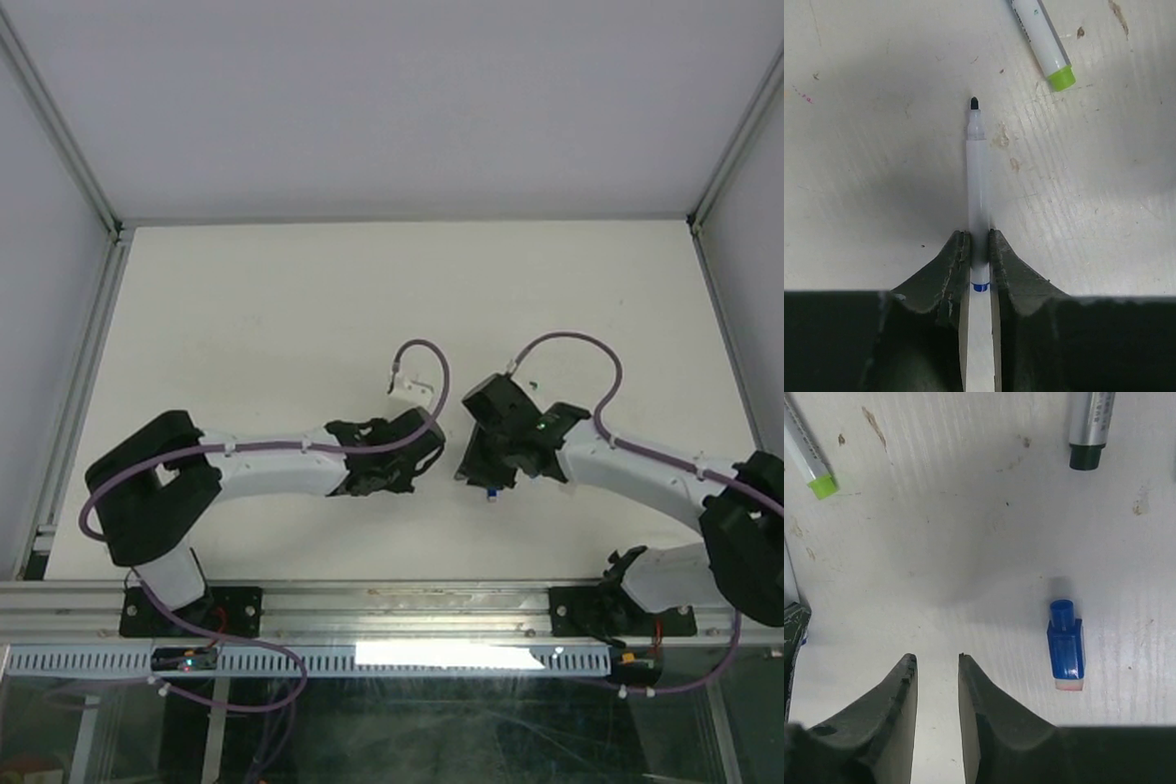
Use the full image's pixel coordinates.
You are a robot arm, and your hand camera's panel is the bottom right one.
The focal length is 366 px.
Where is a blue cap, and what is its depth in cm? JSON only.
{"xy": [1064, 647], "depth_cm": 14.4}
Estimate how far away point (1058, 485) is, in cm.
12.3
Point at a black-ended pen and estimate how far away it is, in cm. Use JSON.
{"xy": [1087, 425], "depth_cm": 10.4}
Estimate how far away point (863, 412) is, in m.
0.134
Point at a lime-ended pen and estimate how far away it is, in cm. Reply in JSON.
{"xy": [795, 439], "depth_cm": 14.0}
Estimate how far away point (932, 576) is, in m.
0.162
